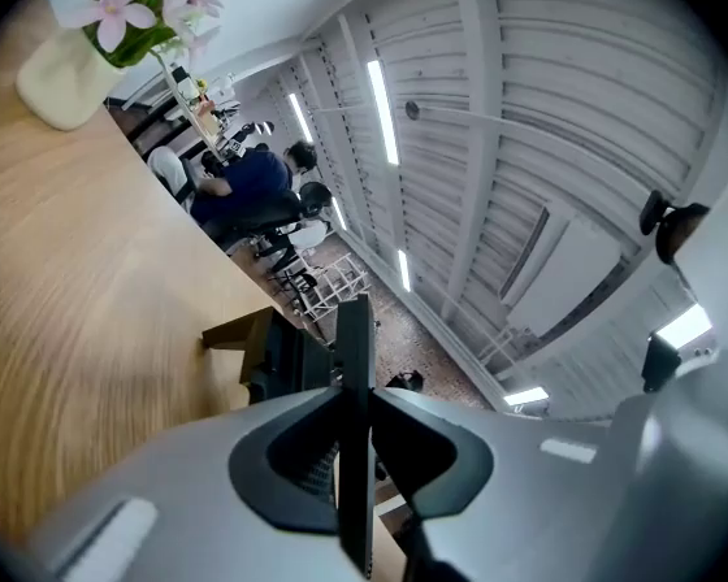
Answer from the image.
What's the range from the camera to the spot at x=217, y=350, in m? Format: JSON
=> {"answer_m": 0.180}
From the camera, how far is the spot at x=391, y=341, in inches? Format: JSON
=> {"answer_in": 186.1}
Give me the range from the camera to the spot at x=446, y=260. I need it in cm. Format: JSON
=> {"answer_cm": 341.7}
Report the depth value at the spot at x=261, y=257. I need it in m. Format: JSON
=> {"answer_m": 3.645}
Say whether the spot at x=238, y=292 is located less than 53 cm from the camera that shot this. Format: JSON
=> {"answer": true}
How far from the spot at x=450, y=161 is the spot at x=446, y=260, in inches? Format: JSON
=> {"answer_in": 69.1}
